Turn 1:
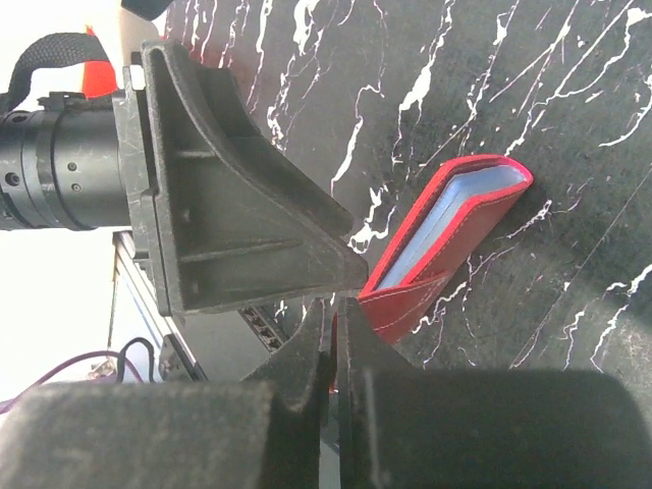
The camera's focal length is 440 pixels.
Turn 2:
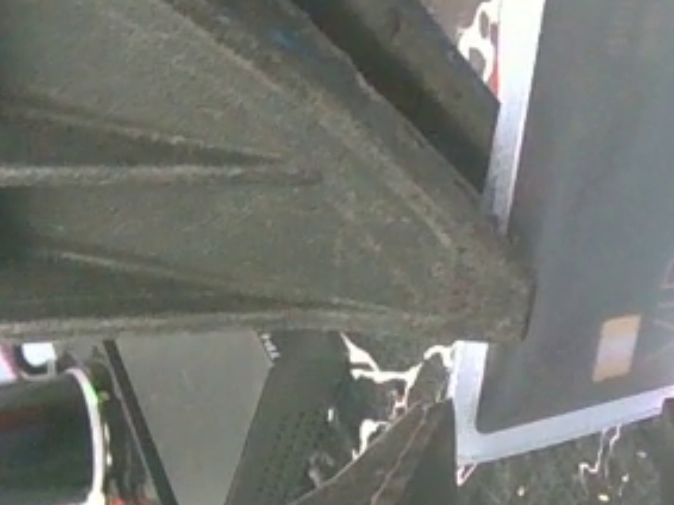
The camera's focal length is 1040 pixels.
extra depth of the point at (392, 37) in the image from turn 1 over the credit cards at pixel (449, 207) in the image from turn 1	9 centimetres.
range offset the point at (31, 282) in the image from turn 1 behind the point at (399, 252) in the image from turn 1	48 centimetres.
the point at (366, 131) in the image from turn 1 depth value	28 centimetres.
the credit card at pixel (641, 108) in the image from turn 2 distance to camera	14 centimetres.
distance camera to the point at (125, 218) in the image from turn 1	21 centimetres.
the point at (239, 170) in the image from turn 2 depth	13 centimetres.
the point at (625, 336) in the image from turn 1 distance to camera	18 centimetres.
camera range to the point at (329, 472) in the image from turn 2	33 centimetres.
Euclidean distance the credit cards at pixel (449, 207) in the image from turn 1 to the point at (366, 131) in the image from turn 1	13 centimetres.
